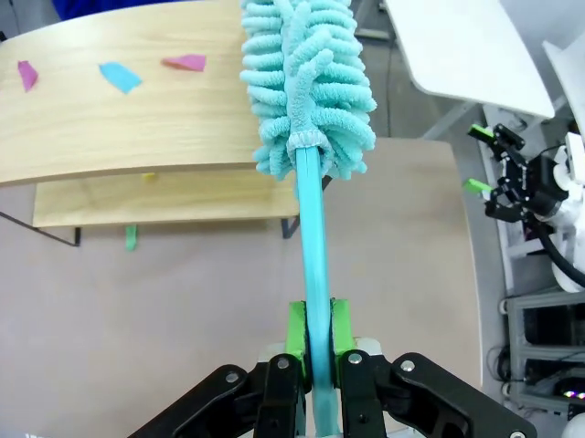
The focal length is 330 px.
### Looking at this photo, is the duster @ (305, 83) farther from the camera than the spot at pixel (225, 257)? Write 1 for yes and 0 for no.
0

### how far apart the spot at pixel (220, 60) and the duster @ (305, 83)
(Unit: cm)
Looks like 18.6 cm.

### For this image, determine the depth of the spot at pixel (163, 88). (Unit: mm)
Somewhere near 259 mm.

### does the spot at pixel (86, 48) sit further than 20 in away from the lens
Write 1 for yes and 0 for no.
0

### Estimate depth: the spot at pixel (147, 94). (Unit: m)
About 0.255 m.

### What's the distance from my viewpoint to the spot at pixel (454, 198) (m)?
Close to 0.689 m.

